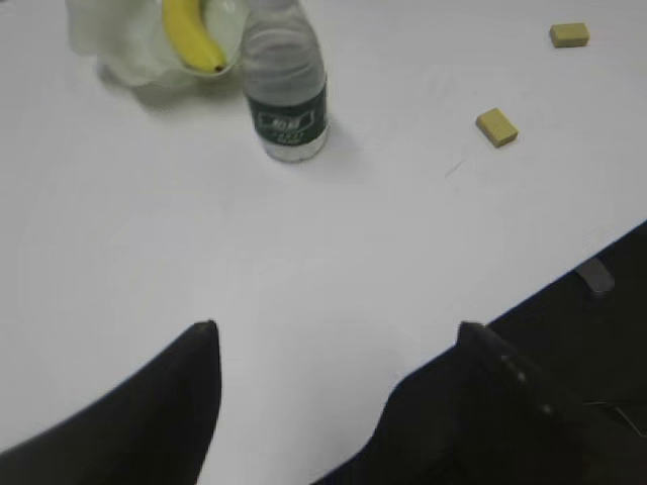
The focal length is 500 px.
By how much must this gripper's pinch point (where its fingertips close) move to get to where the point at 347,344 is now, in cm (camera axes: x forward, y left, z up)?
(24.3, -1.5, -5.6)

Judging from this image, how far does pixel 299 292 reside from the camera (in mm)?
383

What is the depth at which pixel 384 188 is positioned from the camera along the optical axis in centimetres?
42.4

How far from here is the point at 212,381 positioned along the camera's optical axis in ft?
0.368

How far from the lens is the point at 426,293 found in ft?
1.248

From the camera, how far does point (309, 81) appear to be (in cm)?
35.7

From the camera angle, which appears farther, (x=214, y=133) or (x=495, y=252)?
(x=214, y=133)

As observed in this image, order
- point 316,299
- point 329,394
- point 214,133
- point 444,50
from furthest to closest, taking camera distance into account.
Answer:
point 444,50
point 214,133
point 316,299
point 329,394

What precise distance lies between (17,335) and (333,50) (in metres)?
0.372

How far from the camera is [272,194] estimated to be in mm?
424

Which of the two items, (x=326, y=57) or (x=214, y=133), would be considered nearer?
(x=214, y=133)

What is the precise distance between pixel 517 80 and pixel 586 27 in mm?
91

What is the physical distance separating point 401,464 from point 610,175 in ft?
0.961

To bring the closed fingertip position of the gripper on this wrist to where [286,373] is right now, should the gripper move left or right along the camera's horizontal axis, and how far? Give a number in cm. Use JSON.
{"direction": "left", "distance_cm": 2.8}

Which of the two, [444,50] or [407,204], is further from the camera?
[444,50]

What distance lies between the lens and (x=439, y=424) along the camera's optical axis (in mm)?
338

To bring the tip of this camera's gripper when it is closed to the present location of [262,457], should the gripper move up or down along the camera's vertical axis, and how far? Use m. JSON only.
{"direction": "down", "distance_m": 0.122}

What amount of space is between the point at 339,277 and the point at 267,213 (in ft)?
0.271

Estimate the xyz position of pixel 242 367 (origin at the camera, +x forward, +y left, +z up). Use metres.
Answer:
(0.357, 0.058, -0.102)

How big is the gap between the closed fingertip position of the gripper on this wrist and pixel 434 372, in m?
0.256

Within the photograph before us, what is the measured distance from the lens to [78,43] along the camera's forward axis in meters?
0.446

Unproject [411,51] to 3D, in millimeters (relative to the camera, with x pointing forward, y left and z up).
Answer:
(496, -88, 172)

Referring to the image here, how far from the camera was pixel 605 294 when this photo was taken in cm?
115.7

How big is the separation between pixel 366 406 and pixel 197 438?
26.0cm

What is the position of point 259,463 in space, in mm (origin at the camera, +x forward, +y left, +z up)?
(328, 42, -157)

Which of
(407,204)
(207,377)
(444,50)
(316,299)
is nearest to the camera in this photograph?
(207,377)

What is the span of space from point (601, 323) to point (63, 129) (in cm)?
113.2
